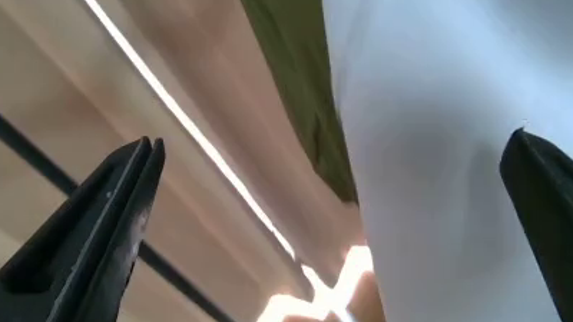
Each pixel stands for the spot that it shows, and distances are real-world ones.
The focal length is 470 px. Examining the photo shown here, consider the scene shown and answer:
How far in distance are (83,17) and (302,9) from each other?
34.2 centimetres

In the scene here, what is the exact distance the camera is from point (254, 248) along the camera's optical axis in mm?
1133

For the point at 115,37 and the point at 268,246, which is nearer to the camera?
the point at 115,37

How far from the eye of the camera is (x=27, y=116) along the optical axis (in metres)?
0.760

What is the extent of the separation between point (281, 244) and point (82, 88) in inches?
22.80

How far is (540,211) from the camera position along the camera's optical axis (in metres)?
0.152

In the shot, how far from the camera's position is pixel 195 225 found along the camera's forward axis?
3.409 ft

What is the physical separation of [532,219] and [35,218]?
930mm

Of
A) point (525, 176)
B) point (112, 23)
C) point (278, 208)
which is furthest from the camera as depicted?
point (278, 208)

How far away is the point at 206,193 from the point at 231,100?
222 millimetres

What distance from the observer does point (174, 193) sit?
3.201 ft

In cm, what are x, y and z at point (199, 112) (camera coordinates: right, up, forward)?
(-16.1, 9.1, 88.3)

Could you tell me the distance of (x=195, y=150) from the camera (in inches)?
36.52

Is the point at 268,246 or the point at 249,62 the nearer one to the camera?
the point at 249,62

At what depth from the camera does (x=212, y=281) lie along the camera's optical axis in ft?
3.720

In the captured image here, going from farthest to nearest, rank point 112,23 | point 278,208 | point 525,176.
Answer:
point 278,208, point 112,23, point 525,176

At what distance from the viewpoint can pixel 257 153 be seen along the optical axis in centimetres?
97.9

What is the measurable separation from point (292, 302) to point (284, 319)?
0.173 feet

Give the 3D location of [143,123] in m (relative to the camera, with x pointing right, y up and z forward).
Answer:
(-0.260, 0.068, 0.862)

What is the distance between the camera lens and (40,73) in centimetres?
74.6

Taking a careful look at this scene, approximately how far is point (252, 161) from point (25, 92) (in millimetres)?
433

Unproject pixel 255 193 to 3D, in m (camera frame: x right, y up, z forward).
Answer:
(-0.067, -0.073, 1.033)
